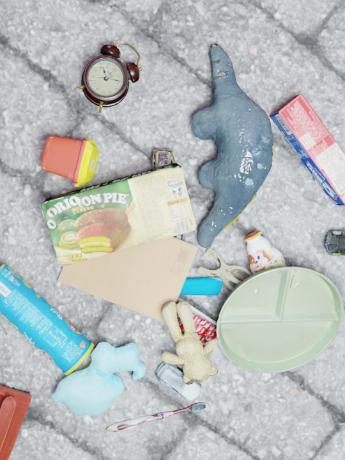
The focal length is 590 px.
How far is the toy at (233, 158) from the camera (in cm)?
101.5
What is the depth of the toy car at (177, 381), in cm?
106.4
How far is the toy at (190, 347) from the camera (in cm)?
102.7
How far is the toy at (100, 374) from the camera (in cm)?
103.8
